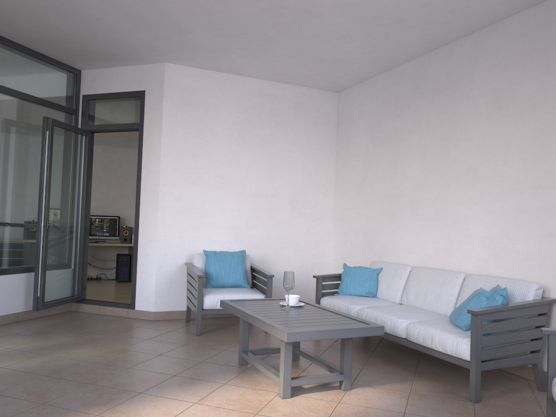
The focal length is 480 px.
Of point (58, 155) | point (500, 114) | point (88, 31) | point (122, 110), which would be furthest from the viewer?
point (122, 110)

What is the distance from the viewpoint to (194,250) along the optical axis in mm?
5544

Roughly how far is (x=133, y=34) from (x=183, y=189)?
5.67ft

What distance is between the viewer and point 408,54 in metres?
4.91

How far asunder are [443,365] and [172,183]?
11.0ft

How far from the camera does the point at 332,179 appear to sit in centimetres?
634

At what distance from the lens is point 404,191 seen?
509 centimetres

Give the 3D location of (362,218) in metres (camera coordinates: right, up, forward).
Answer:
(1.01, -0.11, 5.76)

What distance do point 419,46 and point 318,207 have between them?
2.36 metres

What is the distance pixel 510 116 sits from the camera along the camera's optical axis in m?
3.94

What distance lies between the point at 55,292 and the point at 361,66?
4.19m

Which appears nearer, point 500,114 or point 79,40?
point 500,114

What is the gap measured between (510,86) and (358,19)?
1.38 metres

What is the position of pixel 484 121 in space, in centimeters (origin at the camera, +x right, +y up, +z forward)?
(179, 75, 418)

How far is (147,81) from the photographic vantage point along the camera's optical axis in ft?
18.1

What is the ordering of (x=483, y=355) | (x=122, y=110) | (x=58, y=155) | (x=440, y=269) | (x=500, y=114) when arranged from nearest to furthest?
1. (x=483, y=355)
2. (x=500, y=114)
3. (x=440, y=269)
4. (x=58, y=155)
5. (x=122, y=110)

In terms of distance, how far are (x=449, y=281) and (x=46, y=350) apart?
11.3ft

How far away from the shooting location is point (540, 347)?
11.1ft

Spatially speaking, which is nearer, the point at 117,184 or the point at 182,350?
the point at 182,350

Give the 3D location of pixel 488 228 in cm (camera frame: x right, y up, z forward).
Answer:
(178, -17, 408)

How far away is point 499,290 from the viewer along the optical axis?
334 cm

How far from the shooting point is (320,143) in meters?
6.27

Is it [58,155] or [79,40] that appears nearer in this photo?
[79,40]
